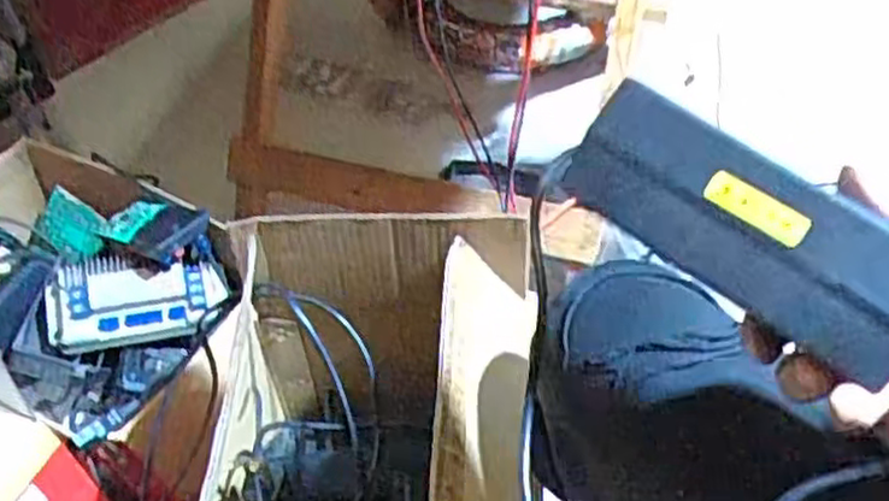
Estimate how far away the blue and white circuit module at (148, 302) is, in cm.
89.4
